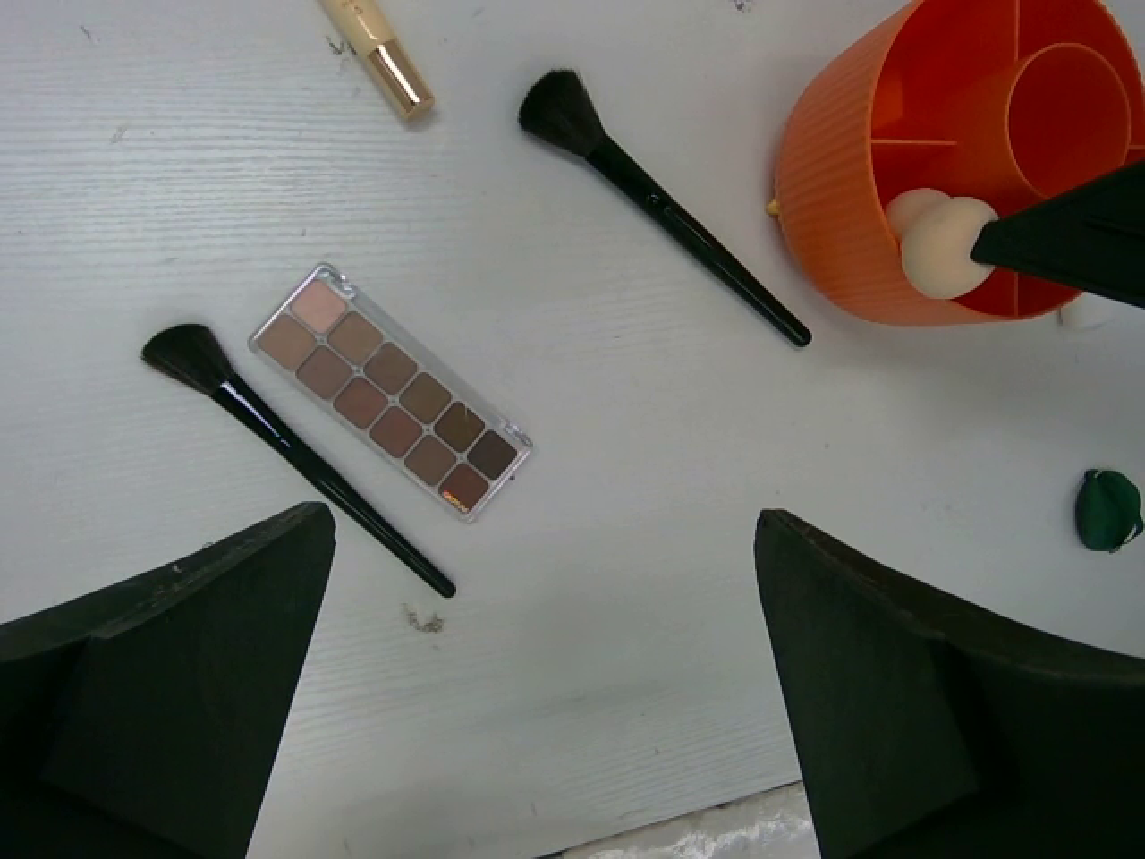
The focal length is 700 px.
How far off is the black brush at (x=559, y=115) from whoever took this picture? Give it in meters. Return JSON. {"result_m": 0.323}
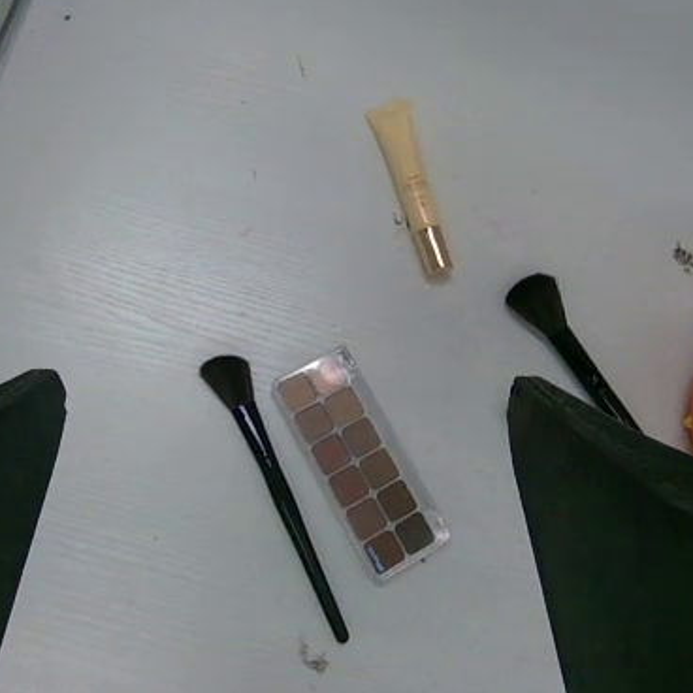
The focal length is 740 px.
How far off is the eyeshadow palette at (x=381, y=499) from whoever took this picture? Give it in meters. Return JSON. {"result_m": 0.428}
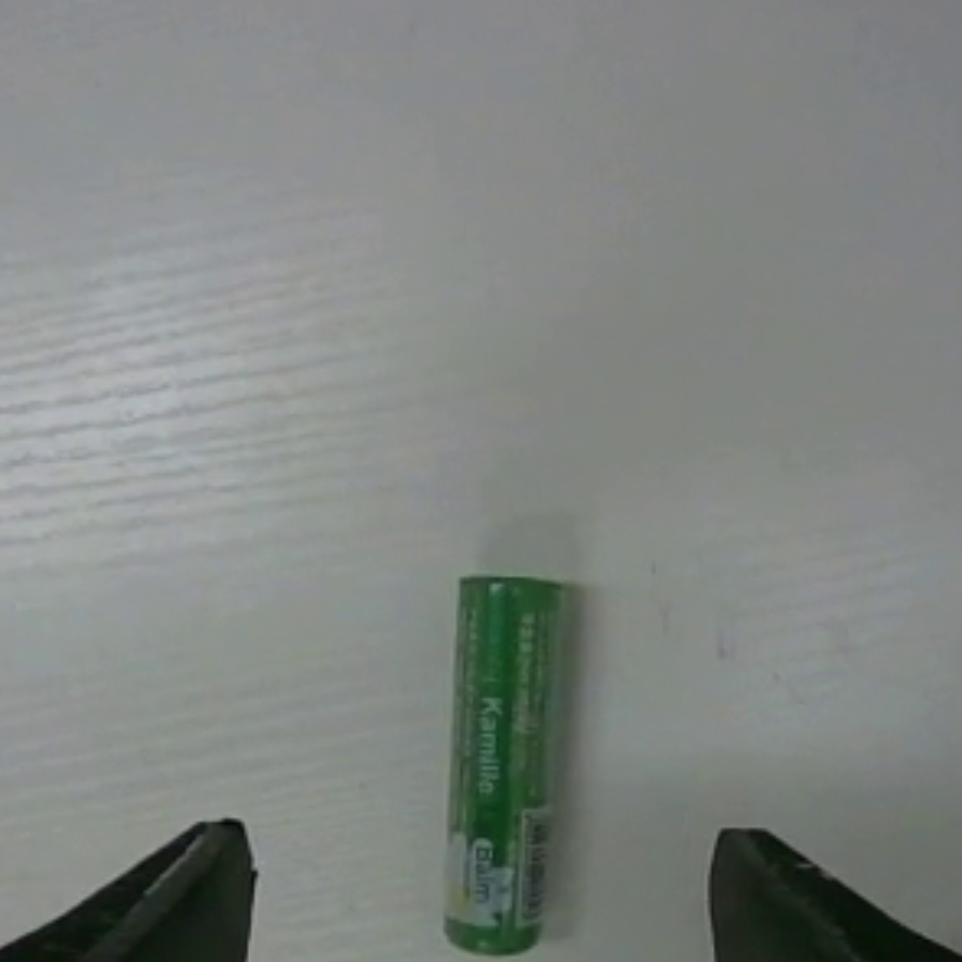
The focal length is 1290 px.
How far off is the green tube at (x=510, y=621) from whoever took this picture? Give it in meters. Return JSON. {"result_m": 0.225}
